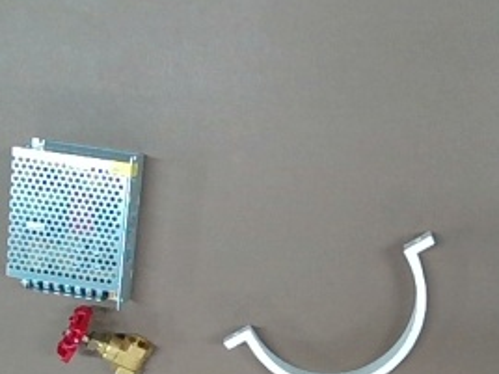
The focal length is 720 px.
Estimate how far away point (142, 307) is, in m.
0.64
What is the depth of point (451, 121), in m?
0.59
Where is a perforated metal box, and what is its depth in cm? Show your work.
Pixel: (75, 192)
Endpoints: (64, 295), (78, 145)
Apparent span = √((78 - 64)² + (295 - 145)²) = 151 px
Actual span ≈ 12.5 cm
Depth = focal length × actual span / apparent span = 720 × 12.5 / 151 = 59.6 cm
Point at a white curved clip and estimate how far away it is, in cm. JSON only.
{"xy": [373, 373], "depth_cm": 62.1}
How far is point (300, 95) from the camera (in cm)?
59.4
